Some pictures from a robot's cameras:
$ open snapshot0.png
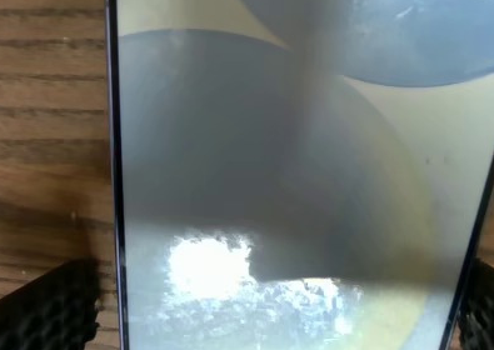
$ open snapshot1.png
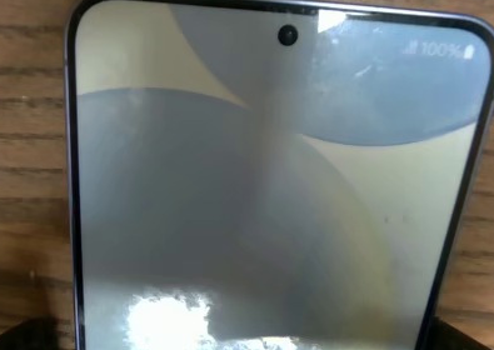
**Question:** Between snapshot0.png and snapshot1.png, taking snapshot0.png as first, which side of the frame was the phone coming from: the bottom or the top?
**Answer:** The top.

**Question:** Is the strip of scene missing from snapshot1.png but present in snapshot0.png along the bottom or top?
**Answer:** Bottom.

